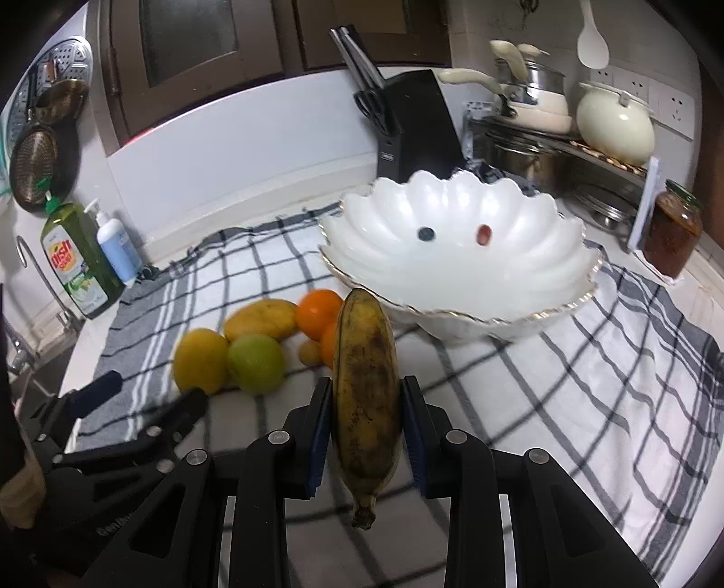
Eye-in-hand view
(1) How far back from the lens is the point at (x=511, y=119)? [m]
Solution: 0.372 metres
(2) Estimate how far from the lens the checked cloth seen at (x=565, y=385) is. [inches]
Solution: 7.2 inches
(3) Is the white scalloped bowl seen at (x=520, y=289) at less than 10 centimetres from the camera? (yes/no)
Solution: no
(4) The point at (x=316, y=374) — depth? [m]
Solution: 0.226 metres
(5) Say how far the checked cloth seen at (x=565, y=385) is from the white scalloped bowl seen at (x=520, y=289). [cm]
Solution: 11.4 centimetres
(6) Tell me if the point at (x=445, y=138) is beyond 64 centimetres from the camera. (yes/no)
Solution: no
